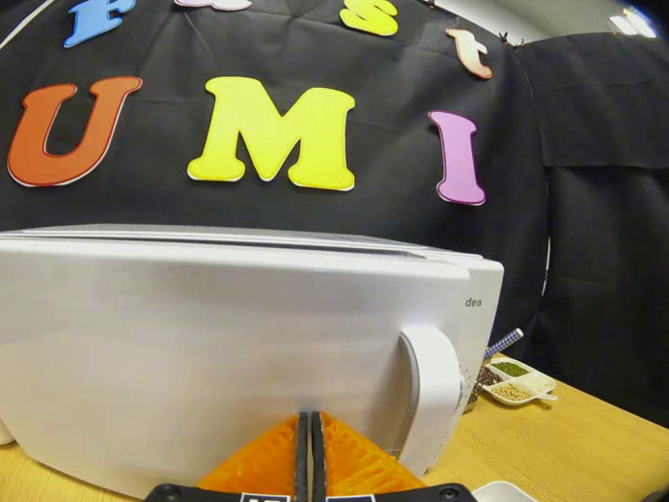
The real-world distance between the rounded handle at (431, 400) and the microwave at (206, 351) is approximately 3.9in.
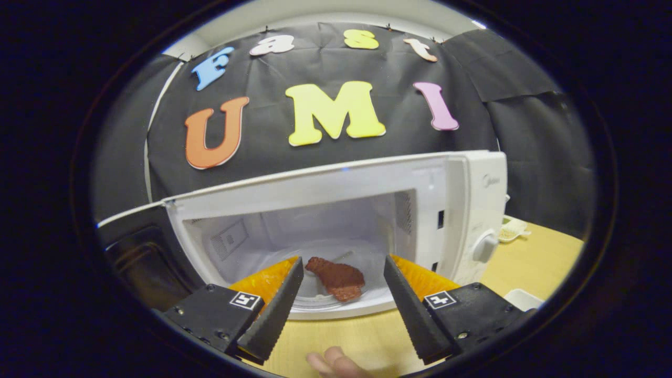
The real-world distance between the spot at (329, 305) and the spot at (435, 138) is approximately 28.7in.
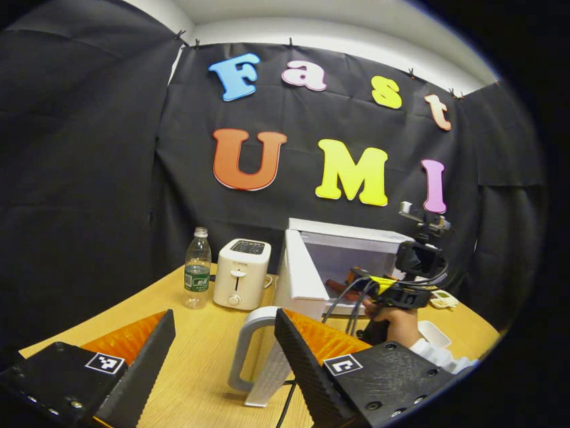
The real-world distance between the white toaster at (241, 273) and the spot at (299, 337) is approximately 14.2in.
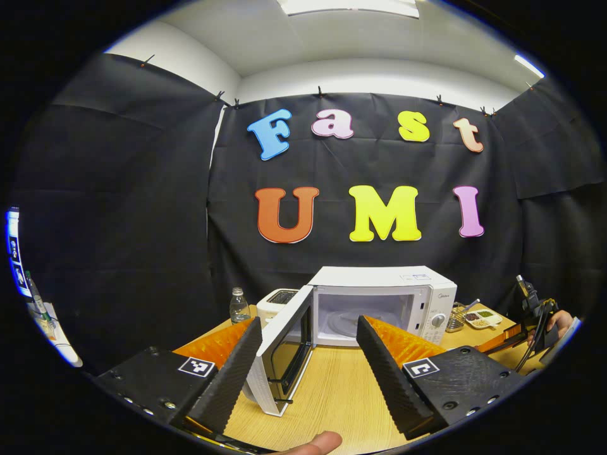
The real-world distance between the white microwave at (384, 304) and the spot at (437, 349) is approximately 18.7in.
